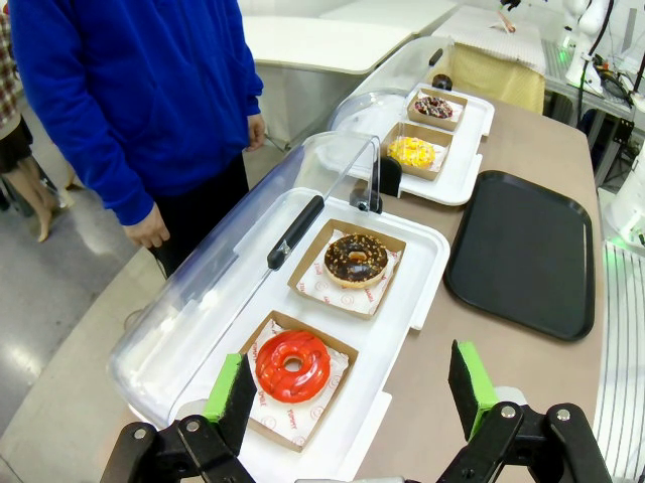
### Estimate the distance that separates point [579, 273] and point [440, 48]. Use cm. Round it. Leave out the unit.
72

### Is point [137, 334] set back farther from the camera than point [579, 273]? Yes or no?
No.

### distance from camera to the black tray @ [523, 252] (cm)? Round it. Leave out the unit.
56

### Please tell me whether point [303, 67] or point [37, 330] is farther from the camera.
point [37, 330]

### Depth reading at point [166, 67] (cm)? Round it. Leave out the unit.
57

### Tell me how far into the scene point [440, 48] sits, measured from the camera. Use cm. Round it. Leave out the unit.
90

